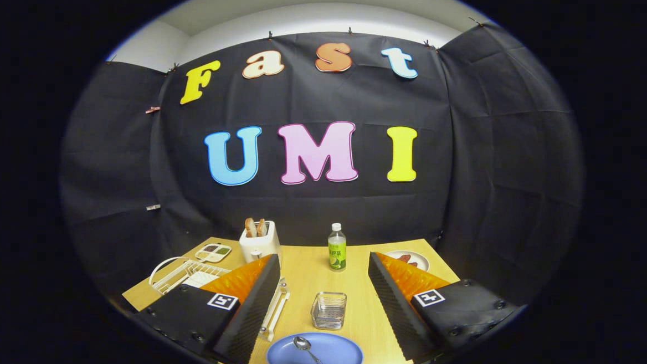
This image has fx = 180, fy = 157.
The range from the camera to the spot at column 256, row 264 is 11.6 cm.
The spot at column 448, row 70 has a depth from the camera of 69.3 cm.
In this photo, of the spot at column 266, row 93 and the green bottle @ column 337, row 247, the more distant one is the spot at column 266, row 93.
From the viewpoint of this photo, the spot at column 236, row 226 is 83.4 cm away.
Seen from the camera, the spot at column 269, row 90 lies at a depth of 75.0 cm.
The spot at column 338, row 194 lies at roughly 81.0 cm from the camera.
